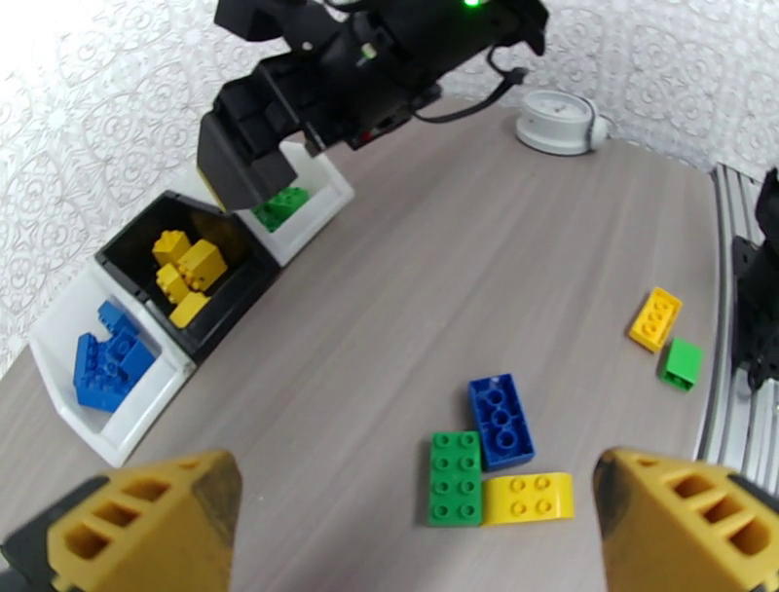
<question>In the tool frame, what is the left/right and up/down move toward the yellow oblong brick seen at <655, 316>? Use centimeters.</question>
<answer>Right: 21.6 cm, then down: 8.4 cm.</answer>
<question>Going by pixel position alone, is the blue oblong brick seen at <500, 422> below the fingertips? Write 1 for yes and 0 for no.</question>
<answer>0.</answer>
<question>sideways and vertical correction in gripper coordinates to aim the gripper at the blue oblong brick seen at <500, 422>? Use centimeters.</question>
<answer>Right: 6.1 cm, then down: 12.1 cm.</answer>
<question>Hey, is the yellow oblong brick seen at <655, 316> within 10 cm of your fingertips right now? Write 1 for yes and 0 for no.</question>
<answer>0</answer>
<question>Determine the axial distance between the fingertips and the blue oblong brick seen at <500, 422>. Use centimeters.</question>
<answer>Around 13.2 cm.</answer>
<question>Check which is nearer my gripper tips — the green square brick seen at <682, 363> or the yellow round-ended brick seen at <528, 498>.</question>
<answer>The yellow round-ended brick.</answer>
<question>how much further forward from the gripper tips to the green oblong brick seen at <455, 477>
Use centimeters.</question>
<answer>Around 9.3 cm.</answer>
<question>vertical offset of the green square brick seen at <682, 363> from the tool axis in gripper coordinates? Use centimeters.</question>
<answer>Down: 9.8 cm.</answer>
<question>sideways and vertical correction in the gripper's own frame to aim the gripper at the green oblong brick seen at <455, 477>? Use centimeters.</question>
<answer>Right: 2.7 cm, then down: 13.1 cm.</answer>
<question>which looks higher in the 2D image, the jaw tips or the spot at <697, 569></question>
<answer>The jaw tips.</answer>
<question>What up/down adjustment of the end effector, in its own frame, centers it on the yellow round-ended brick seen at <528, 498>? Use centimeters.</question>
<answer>Down: 13.4 cm.</answer>
